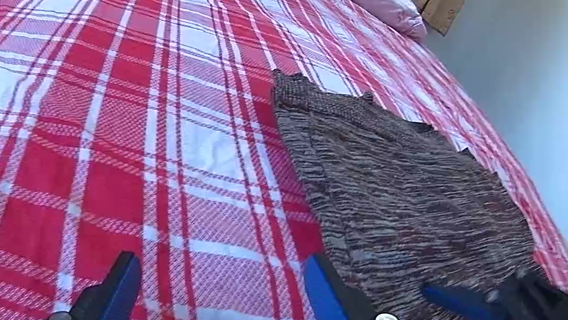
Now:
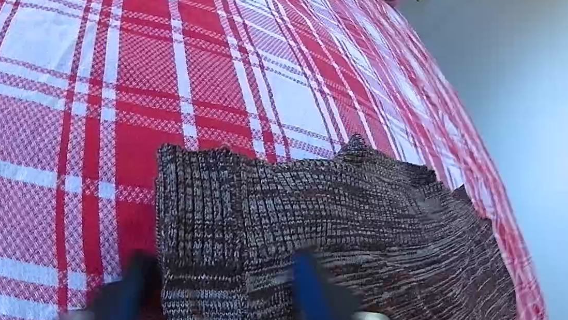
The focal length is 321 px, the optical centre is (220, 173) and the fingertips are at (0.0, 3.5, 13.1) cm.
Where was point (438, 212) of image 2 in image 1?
[435, 145]
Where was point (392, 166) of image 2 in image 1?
[399, 118]
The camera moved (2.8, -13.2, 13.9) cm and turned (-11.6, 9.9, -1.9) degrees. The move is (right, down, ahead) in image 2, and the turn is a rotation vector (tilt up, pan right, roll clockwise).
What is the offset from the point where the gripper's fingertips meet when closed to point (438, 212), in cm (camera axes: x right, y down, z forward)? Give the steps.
Same point in image 1: (435, 145)
Lens distortion: too large to triangulate
Depth by eye ≈ 22.6 cm
Right of the camera ≈ 18.7 cm
Down from the camera ≈ 3.3 cm
From the fingertips = (right, down, depth) - fingertips = (18.7, 3.3, 22.6) - (0.0, 3.5, 13.1) = (18.7, -0.2, 9.5) cm
Between the fingers? no
